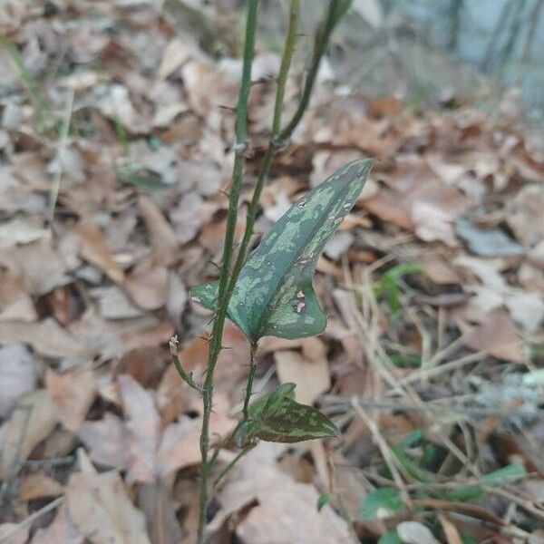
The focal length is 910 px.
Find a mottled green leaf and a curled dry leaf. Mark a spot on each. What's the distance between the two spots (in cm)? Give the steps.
Mottled green leaf: at (291, 262), depth ≈ 33.8 cm
Curled dry leaf: at (159, 232), depth ≈ 59.3 cm
Gap across the image ≈ 8.4 cm
Depth gap = 59.3 - 33.8 = 25.5 cm
Total distance = √(gap across the image² + depth gap²) = √(8.4² + 25.5²) = 26.8 cm
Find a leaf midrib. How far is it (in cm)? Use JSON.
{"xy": [294, 257], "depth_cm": 33.7}
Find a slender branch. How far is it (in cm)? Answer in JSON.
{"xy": [250, 380], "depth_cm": 34.1}
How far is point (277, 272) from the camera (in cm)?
34.1
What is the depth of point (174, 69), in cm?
78.1
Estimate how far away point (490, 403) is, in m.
0.52
